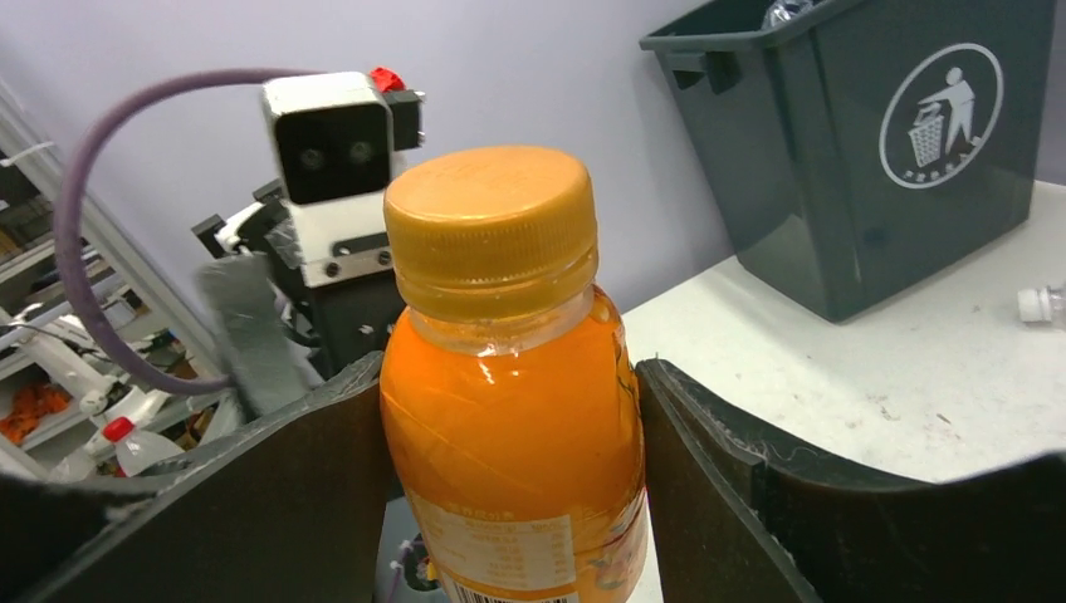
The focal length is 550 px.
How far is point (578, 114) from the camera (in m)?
0.722
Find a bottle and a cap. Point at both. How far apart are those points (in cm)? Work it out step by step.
Bottle: at (512, 413), depth ≈ 10.0 cm
Cap: at (490, 214), depth ≈ 8.7 cm
Difference across the image ≈ 3.5 cm
Depth difference = 10.0 - 8.7 = 1.3 cm
Straight-line distance = √(difference across the image² + depth difference²) = √(3.5² + 1.3²) = 3.7 cm
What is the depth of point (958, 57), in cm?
47.9
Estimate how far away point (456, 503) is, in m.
0.107
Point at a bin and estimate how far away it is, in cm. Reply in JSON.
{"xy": [864, 109], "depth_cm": 48.2}
